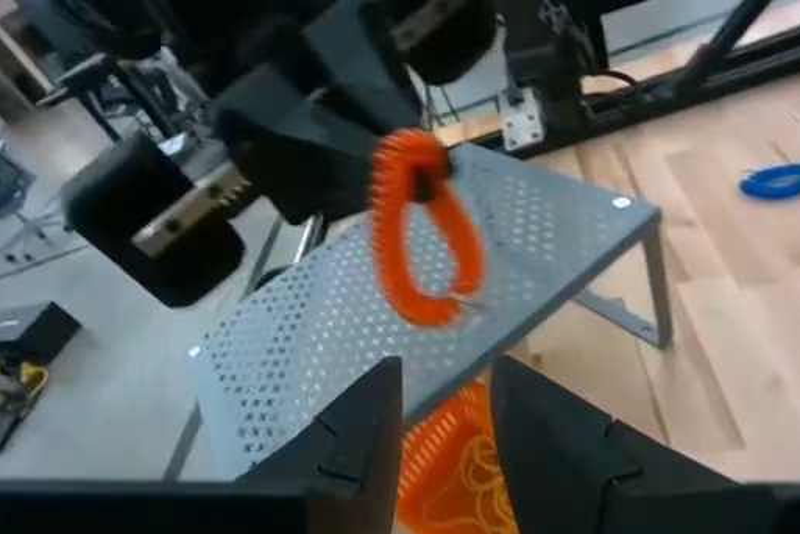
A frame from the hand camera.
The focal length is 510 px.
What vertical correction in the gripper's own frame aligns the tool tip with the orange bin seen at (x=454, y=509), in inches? 8.8 inches down
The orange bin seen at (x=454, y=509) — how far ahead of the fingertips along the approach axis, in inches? 7.6 inches
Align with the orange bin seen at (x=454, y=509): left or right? right
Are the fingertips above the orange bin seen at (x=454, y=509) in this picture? yes
